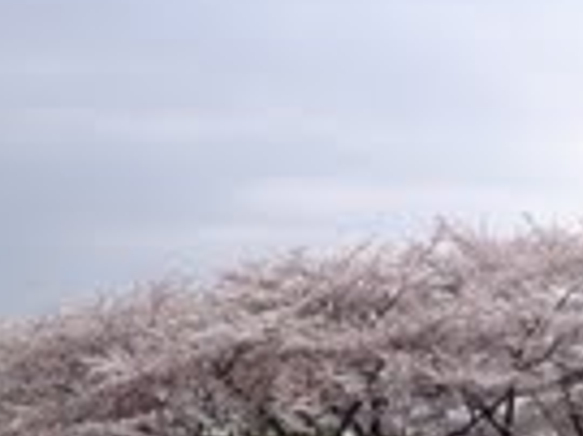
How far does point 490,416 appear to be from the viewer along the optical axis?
159 ft

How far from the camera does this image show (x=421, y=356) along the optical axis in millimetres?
47596

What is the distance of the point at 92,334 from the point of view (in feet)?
168

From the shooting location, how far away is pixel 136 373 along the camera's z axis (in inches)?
1873

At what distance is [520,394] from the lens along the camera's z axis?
48.8 meters
